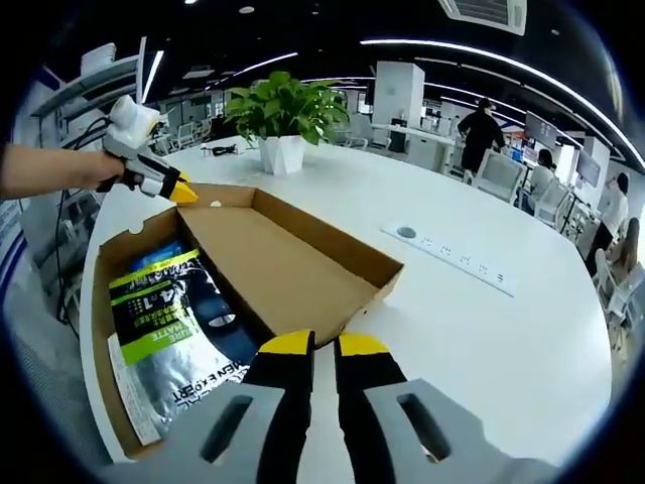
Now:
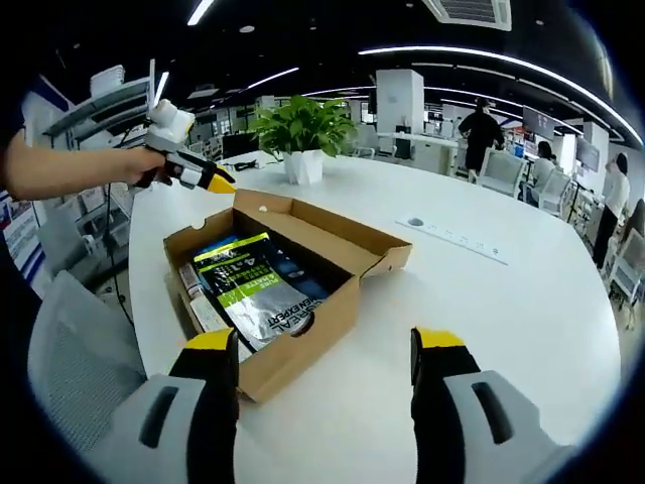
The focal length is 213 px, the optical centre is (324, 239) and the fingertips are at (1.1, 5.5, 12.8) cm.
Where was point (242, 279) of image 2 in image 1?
[150, 325]
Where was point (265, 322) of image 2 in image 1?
[169, 396]
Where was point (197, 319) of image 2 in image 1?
[112, 365]
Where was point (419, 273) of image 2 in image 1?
[404, 306]
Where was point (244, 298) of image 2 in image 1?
[149, 355]
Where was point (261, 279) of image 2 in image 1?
[173, 328]
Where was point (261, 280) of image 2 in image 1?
[172, 329]
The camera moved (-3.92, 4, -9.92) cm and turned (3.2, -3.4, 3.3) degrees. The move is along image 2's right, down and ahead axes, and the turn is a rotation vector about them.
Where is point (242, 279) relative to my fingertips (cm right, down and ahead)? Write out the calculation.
In image 1: (150, 325)
Lens distortion: too large to triangulate
Depth ≈ 22.4 cm
Right of the camera ≈ -9.2 cm
Down from the camera ≈ 4.6 cm
Offset = (right, down, depth) − fingertips = (-9.2, 4.6, 22.4) − (1.1, 5.5, 12.8) = (-10.3, -0.9, 9.6) cm
Between the fingers? no
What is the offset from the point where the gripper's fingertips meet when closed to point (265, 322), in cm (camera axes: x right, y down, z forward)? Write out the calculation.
In image 1: (169, 396)
Lens distortion: too large to triangulate
Depth ≈ 18.5 cm
Right of the camera ≈ -5.5 cm
Down from the camera ≈ 7.9 cm
Offset = (right, down, depth) − fingertips = (-5.5, 7.9, 18.5) − (1.1, 5.5, 12.8) = (-6.6, 2.4, 5.7) cm
Between the fingers? no
